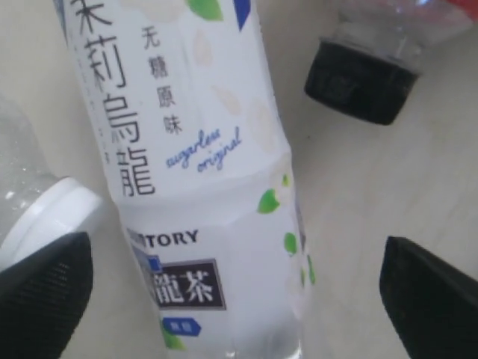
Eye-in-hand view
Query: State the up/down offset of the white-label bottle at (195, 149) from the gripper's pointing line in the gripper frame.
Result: 4.1 centimetres up
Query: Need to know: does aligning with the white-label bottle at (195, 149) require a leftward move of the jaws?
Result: Yes
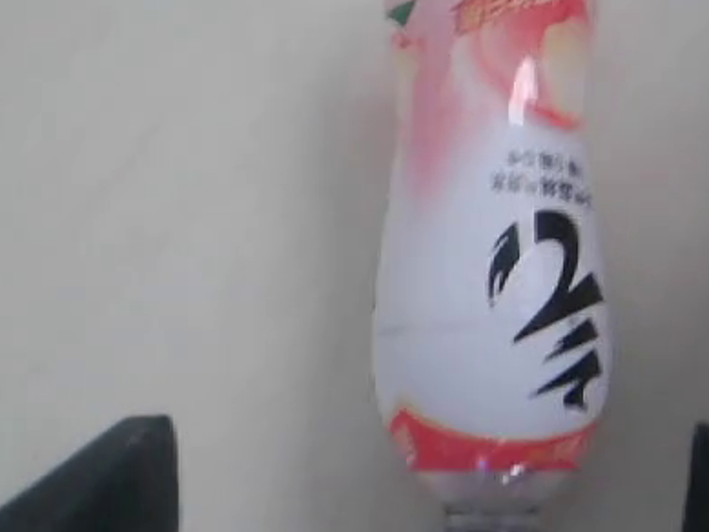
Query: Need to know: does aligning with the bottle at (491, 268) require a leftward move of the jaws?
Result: No
